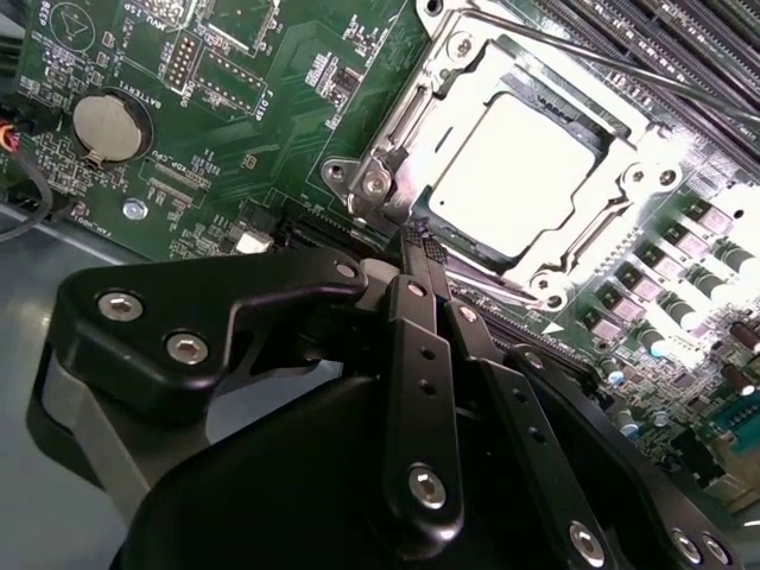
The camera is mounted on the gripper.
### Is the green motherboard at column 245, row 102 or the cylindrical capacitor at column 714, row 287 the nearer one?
The green motherboard

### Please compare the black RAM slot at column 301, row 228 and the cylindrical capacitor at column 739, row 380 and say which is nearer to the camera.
The black RAM slot

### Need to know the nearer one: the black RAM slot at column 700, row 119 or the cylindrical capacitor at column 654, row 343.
The black RAM slot

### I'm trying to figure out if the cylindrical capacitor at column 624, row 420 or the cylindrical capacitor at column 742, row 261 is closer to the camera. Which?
The cylindrical capacitor at column 742, row 261

